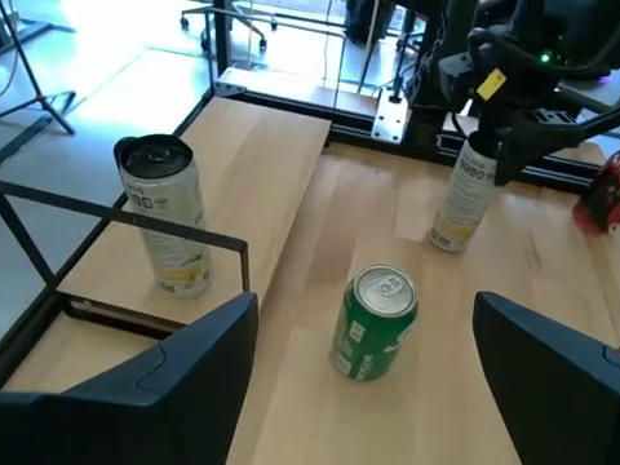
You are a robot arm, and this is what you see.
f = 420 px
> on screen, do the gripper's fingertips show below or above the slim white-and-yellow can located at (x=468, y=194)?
below
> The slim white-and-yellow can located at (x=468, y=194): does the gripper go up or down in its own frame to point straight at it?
down
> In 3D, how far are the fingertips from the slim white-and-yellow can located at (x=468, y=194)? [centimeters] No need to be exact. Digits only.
41
